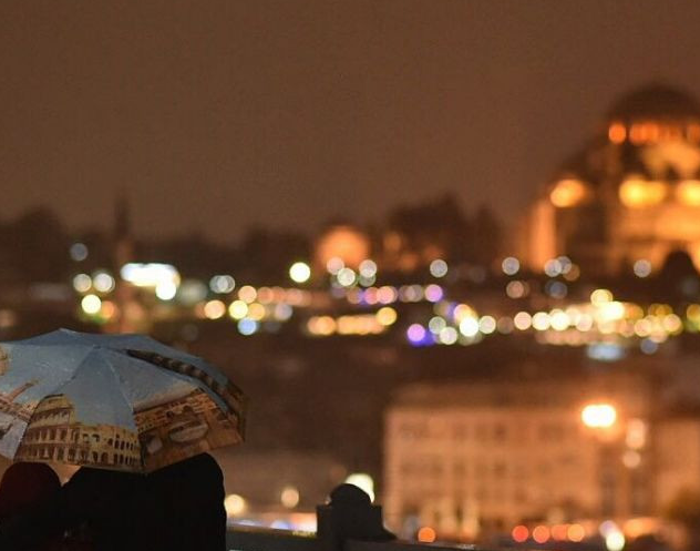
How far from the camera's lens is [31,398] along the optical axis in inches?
253

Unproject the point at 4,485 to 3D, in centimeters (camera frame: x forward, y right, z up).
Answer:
(587, -78, -47)

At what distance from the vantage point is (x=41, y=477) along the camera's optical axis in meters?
5.92

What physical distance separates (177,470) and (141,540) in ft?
0.72

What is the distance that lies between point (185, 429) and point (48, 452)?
1.24ft

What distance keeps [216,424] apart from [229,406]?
122 millimetres

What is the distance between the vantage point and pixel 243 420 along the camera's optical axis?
6.69 meters

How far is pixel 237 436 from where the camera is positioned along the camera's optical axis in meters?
6.51

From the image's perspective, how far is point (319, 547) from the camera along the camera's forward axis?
25.5 ft

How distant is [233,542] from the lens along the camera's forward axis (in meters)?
8.24

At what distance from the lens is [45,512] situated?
592cm

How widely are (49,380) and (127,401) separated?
0.22m

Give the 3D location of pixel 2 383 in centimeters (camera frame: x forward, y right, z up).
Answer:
(652, -87, -27)

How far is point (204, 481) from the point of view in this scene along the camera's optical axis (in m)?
6.44

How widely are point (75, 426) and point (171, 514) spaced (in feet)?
1.06

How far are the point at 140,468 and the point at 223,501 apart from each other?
0.27 metres

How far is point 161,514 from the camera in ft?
20.8

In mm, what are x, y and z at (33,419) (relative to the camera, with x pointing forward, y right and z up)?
(6364, -775, -353)
